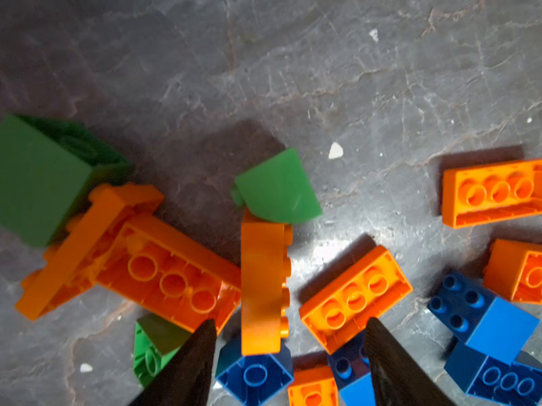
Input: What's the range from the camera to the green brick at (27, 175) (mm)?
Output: approx. 95 millimetres
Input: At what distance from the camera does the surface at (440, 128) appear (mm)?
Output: approx. 128 millimetres
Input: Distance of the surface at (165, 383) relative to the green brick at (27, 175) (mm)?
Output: approx. 89 millimetres
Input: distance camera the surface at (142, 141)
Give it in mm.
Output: approx. 123 millimetres
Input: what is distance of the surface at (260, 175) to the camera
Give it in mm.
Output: approx. 98 millimetres
